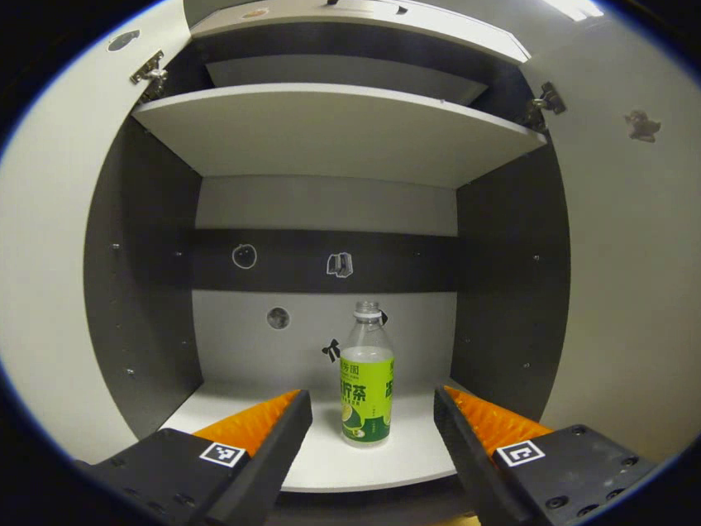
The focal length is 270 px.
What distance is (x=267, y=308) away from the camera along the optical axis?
43.0 cm

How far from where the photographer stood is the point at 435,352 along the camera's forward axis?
47.7 cm

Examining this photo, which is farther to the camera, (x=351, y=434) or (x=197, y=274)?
(x=197, y=274)

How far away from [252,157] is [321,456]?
48.1 cm

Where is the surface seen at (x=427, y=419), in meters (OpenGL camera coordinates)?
(0.113, -0.273, -0.326)

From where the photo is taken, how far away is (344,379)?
0.887ft

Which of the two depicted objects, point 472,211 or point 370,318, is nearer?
point 370,318

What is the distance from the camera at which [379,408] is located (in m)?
0.262

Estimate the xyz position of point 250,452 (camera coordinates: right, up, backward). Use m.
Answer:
(-0.044, -0.090, -0.078)

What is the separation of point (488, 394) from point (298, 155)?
0.531 meters

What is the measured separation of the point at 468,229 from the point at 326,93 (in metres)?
0.364

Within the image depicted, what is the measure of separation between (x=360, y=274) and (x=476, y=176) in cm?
28.9

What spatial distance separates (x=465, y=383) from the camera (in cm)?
41.7

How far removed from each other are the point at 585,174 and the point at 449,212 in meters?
0.318

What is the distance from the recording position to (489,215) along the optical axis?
38.6 centimetres

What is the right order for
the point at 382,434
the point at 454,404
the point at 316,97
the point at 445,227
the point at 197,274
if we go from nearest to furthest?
the point at 454,404
the point at 316,97
the point at 382,434
the point at 197,274
the point at 445,227

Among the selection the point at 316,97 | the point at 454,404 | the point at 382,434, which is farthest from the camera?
the point at 382,434

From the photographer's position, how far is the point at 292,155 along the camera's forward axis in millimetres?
367

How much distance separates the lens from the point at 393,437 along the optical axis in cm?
28.2

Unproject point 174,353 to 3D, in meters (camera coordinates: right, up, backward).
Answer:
(-0.278, -0.156, -0.322)

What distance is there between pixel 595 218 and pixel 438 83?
355 millimetres

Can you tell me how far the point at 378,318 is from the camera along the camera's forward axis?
0.282 m

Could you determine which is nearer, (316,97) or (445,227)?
(316,97)
